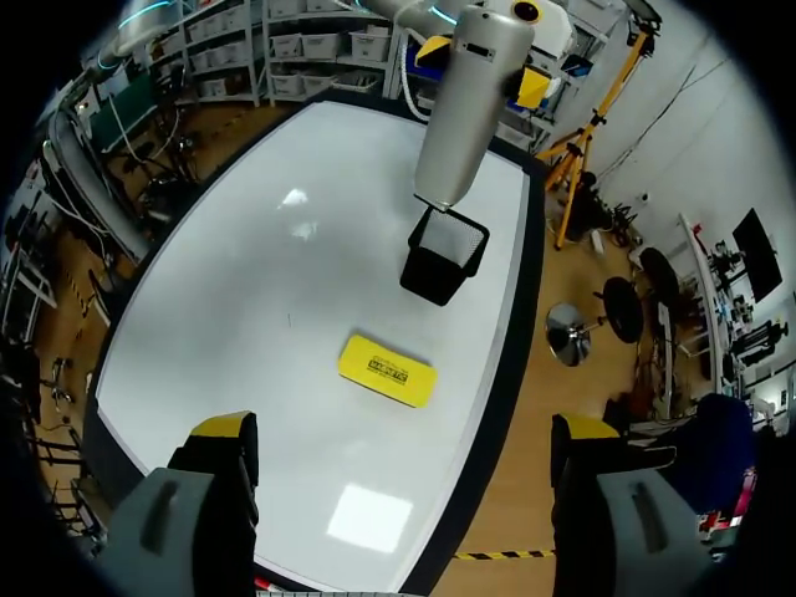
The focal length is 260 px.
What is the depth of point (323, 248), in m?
0.360
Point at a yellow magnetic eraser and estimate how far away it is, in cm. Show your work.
Pixel: (386, 372)
Opposite edges: (342, 352), (432, 391)
Size in the image = √((432 − 342)² + (391 − 352)²) = 98 px
True size ≈ 11.0 cm
Distance from the camera = focal length × true size / size in the image = 260 × 11.0 / 98 = 29.2 cm
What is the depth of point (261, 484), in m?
0.229
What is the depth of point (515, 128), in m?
1.440
